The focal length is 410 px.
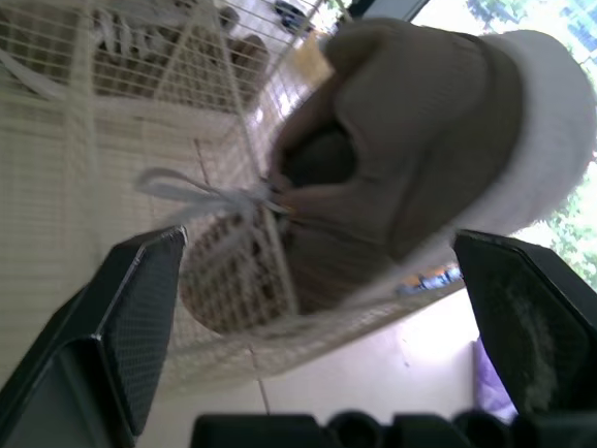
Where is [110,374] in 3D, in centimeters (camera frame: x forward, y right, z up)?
(6.1, -2.9, -2.3)

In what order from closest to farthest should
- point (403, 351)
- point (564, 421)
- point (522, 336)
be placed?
1. point (564, 421)
2. point (522, 336)
3. point (403, 351)

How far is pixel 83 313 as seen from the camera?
2.43 inches

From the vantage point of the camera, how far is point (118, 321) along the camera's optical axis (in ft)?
0.207

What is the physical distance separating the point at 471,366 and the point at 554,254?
0.520 metres

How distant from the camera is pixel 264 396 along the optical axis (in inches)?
13.48

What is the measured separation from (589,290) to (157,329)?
3.13 inches

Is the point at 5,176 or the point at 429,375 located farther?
the point at 429,375

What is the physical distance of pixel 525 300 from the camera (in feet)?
0.244

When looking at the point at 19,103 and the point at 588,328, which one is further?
the point at 19,103

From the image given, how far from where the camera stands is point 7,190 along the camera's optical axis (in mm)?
315

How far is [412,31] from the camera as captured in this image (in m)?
0.150

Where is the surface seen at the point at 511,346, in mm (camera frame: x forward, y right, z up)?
(78, 42, -24)

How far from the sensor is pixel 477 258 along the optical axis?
0.305 feet

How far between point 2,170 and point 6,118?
5.5 cm

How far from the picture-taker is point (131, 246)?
3.09 inches
